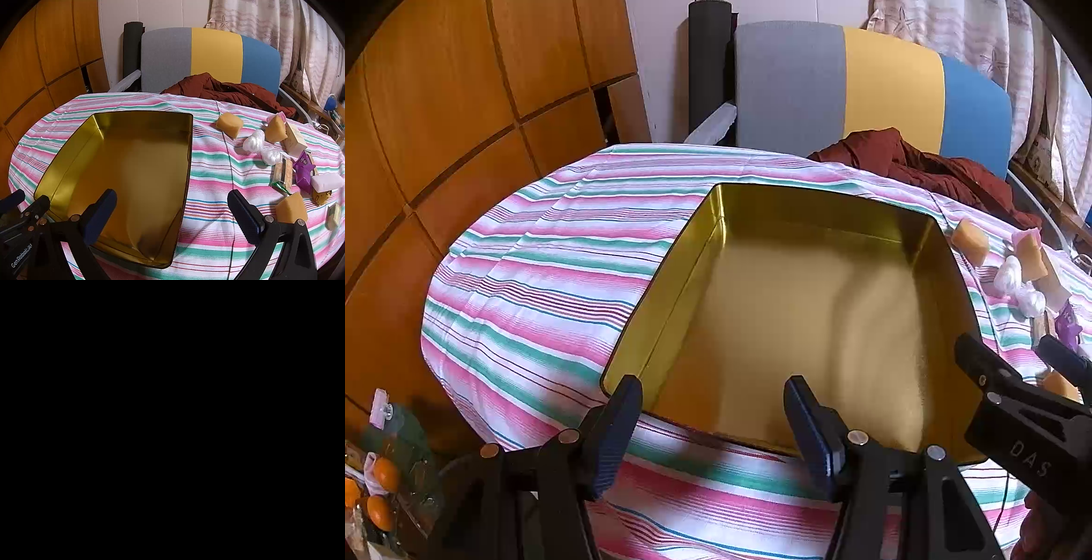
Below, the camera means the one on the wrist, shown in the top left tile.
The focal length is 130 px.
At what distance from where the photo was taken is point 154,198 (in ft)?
0.673

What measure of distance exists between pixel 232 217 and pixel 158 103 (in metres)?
0.367

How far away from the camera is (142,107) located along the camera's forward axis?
0.407 m

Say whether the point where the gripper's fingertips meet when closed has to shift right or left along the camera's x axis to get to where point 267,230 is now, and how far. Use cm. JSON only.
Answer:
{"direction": "right", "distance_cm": 5.4}

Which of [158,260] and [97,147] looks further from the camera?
[97,147]

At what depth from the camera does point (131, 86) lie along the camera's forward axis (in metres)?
0.950

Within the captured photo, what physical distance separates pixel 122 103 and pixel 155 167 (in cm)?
32.2

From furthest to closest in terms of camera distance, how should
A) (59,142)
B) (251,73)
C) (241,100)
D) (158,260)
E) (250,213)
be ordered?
(251,73) → (241,100) → (59,142) → (158,260) → (250,213)

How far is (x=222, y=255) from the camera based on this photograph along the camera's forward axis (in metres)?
0.130

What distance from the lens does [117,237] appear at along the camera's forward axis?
157 millimetres

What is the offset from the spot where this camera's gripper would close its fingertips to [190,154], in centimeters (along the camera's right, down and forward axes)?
(2.6, -3.1, 6.6)

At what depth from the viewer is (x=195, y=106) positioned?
398 mm

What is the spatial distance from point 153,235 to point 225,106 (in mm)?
444

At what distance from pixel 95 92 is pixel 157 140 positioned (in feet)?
3.659

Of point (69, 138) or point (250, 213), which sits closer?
point (250, 213)

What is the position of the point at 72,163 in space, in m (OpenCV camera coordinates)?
(-0.241, 0.030, 0.258)

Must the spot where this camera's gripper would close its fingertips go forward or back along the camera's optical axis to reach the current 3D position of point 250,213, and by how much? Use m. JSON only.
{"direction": "back", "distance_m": 0.060}

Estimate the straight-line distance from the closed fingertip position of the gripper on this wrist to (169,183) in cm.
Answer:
9.6

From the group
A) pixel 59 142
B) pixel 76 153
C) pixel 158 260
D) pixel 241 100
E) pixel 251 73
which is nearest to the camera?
pixel 158 260

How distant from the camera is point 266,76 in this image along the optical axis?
708 millimetres

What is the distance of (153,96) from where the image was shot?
45.0cm

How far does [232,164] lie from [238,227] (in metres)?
0.127

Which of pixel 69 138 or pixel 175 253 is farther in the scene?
pixel 69 138

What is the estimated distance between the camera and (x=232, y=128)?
28.3 centimetres

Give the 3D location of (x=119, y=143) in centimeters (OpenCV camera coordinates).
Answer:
(-12.3, -1.7, 29.7)

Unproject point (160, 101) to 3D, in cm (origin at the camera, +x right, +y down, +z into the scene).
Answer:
(-3.5, -15.7, 40.6)
